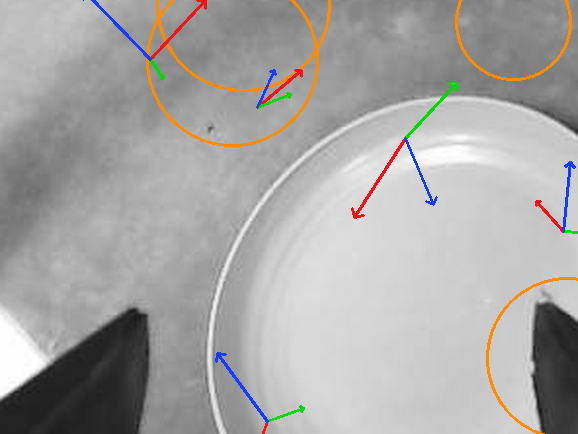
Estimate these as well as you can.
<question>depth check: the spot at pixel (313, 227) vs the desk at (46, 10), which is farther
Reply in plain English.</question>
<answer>Farther: the desk at (46, 10)</answer>
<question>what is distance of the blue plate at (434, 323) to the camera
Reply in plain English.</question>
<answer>Somewhere near 38.6 cm.</answer>
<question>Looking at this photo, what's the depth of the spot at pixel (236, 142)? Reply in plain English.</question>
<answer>The spot at pixel (236, 142) sits about 50.0 cm away.</answer>
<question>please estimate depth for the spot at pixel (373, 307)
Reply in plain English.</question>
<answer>It's 40.4 cm away.</answer>
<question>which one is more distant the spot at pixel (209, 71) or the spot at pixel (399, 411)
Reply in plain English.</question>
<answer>The spot at pixel (209, 71) is further.</answer>
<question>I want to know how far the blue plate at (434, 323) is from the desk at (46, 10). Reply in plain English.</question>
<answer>approx 41.2 cm</answer>
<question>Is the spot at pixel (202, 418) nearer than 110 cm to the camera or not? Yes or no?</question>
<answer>yes</answer>
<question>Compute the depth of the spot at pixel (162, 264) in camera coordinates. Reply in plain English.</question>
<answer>About 48.7 cm.</answer>
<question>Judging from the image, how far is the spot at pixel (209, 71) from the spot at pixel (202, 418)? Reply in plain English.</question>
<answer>Looks like 21.1 cm.</answer>
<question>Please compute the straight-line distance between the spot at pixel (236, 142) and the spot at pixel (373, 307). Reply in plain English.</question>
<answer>Estimated: 14.5 cm.</answer>
